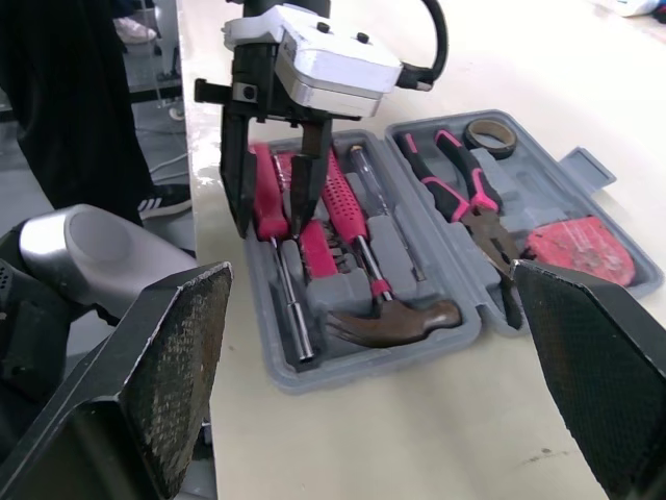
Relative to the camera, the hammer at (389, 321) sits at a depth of 226 mm.
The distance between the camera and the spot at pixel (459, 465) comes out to 192 mm.
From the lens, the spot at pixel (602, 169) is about 285 mm away.
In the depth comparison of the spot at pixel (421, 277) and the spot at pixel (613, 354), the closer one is the spot at pixel (613, 354).
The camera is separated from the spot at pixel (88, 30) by 767 mm.
